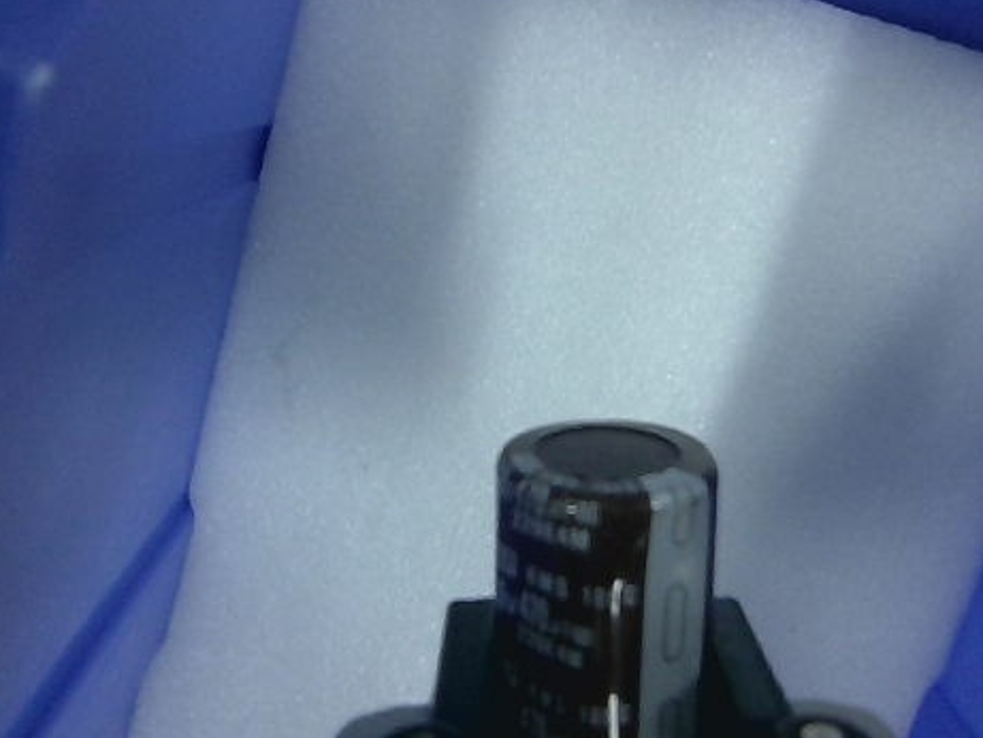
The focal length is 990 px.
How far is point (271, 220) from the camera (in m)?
0.23
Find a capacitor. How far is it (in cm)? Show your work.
Position in the image: (606, 502)
Edge pixels: (497, 613), (706, 616)
Apparent size = √((706 − 497)² + (616 − 613)²) = 209 px
Real size ≈ 2.9 cm
Distance = focal length × real size / apparent size = 990 × 2.9 / 209 = 13.7 cm
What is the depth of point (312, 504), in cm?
24.6
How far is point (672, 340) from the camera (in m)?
0.24
